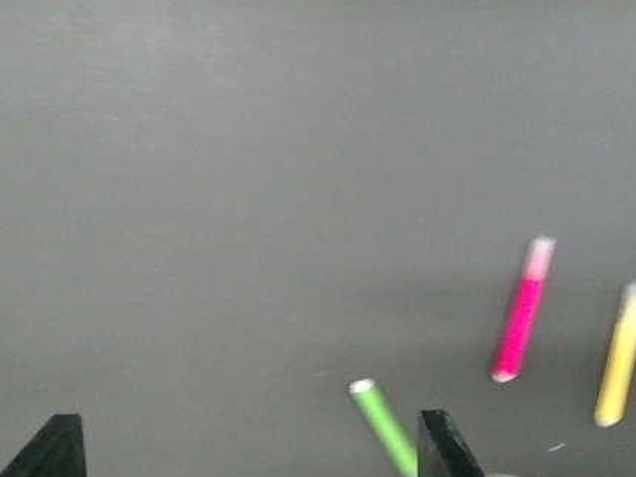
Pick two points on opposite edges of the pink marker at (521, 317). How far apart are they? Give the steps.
Physical size ~ 13.5 cm
Endpoints: (502, 381), (546, 237)
Size in the image = sqrt((546 - 502)**2 + (381 - 237)**2) = 151 px
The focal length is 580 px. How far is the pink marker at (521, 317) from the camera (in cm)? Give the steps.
Distance = focal length * physical size / size in the image = 580 * 13.5 / 151 = 51.9 cm
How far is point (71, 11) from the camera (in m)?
0.49
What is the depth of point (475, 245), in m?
0.50
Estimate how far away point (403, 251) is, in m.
0.51
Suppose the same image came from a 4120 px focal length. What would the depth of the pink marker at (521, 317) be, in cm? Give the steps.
Distance = focal length * physical size / size in the image = 4120 * 13.5 / 151 = 368.3 cm
